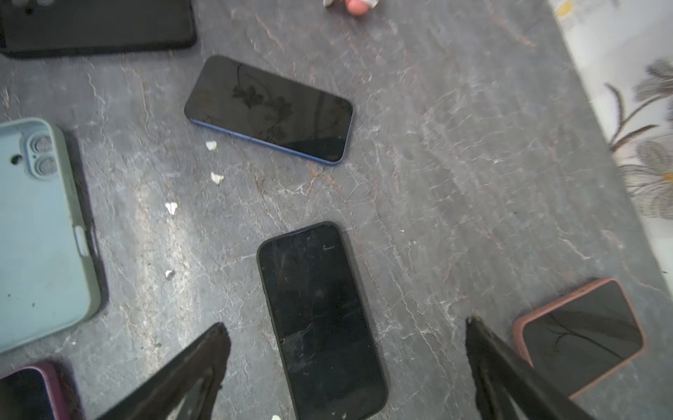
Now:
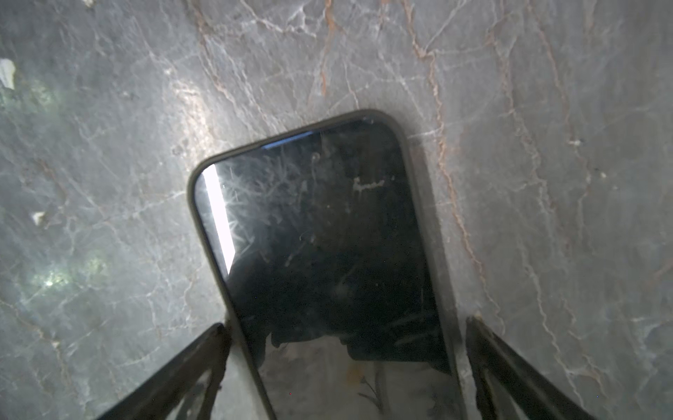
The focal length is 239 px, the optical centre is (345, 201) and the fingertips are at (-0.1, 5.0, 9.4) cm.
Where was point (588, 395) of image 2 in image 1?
[432, 343]
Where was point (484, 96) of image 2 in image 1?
[368, 215]
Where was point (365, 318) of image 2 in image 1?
[330, 306]
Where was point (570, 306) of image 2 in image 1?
[415, 298]
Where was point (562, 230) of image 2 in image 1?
[405, 264]
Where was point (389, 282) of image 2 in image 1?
[338, 287]
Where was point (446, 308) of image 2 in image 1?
[364, 303]
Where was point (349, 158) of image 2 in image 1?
[321, 238]
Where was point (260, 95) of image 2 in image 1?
[284, 215]
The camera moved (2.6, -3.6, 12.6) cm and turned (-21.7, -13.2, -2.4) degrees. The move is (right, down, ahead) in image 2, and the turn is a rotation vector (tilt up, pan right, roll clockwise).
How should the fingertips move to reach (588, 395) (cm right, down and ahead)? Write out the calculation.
Same point in image 1: (432, 343)
Lens distortion: small
With the camera's turn undone = (432, 343) rotated by (21.7, 13.2, 2.4) degrees = (479, 251)
Disparity in y = 251 - 395 = -144 px
Pixels from centre = 251 - 201 = 50 px
Depth = (focal length * move down - pixels from centre * move ahead) / disparity = (239 * (-3.6) - 50 * 12.6) / (-144) = (-860.4 - 630) / (-144) = -1490.4 / (-144) = 10.4 cm
Right of the camera ≈ 10.6 cm
Down from the camera ≈ 8.0 cm
Offset = (right, down, depth) - fingertips = (10.6, 8.0, 10.4) - (-0.1, 5.0, 9.4) = (10.7, 3.0, 1.0) cm
Between the fingers? no
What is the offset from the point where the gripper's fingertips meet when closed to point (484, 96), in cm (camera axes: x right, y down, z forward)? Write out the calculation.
Same point in image 1: (368, 215)
Lens distortion: small
With the camera's turn undone = (368, 215) rotated by (21.7, 13.2, 2.4) degrees = (431, 122)
Disparity in x = 431 - 484 = -53 px
Pixels from centre = 431 - 345 = 86 px
Depth = (focal length * move right - pixels from centre * move ahead) / disparity = (239 * 2.6 - 86 * 12.6) / (-53) = (621.4 - 1083.6) / (-53) = -462.2 / (-53) = 8.7 cm
Right of the camera ≈ 5.0 cm
Down from the camera ≈ -3.6 cm
Offset = (right, down, depth) - fingertips = (5.0, -3.6, 8.7) - (-0.1, 5.0, 9.4) = (5.1, -8.6, -0.7) cm
Between the fingers? no
